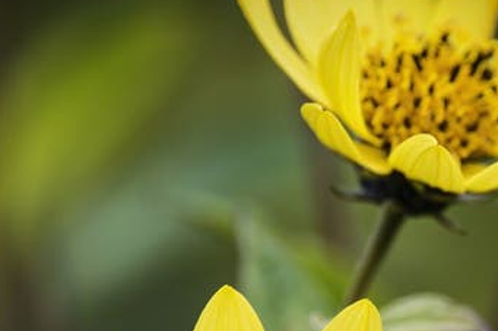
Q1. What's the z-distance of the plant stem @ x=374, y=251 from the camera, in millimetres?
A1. 194 mm

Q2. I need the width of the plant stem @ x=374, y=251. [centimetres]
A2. 0.2 cm

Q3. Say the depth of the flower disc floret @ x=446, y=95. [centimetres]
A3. 20.1 cm

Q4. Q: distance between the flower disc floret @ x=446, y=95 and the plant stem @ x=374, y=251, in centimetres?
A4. 1.9 cm

